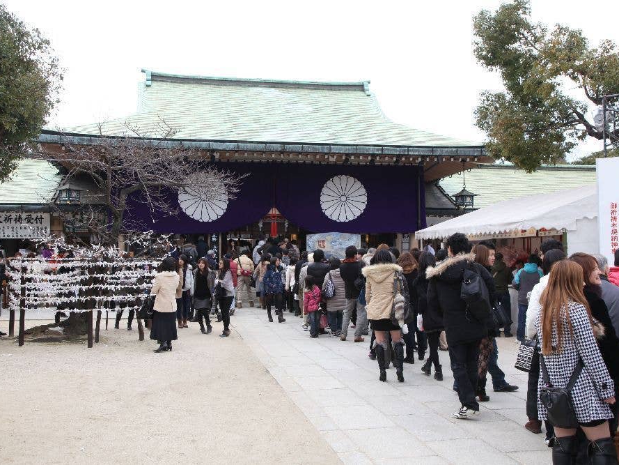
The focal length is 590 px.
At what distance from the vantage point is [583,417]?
3292 millimetres

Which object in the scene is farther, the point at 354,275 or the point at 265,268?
the point at 265,268

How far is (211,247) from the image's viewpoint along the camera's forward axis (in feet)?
55.9

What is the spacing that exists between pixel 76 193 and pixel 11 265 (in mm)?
7669

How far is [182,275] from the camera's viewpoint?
36.2ft

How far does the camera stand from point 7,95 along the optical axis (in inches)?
325

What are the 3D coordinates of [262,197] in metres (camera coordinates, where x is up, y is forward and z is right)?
(1.01, 17.09, -1.35)

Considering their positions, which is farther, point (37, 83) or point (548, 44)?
point (548, 44)

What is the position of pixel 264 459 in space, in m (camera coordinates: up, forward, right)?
(-1.62, 4.21, -0.32)

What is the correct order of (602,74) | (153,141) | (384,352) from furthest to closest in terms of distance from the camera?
(153,141) → (602,74) → (384,352)

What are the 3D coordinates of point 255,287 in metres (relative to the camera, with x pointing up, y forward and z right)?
(-1.53, 16.37, -1.51)

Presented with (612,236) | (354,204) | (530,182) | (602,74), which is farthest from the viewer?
(530,182)

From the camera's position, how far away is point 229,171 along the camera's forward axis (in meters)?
16.8

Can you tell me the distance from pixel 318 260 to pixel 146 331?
366 centimetres

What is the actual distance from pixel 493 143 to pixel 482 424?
10.6 meters

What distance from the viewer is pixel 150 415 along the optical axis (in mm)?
5332

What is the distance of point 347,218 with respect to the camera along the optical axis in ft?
57.6

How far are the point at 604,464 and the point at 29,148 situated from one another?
11211mm

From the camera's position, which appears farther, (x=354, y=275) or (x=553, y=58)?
(x=553, y=58)

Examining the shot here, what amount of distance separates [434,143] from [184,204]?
7259mm

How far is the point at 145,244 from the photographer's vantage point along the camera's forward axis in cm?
1177

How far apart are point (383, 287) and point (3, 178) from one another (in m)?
7.79

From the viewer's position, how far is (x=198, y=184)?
14.9 metres
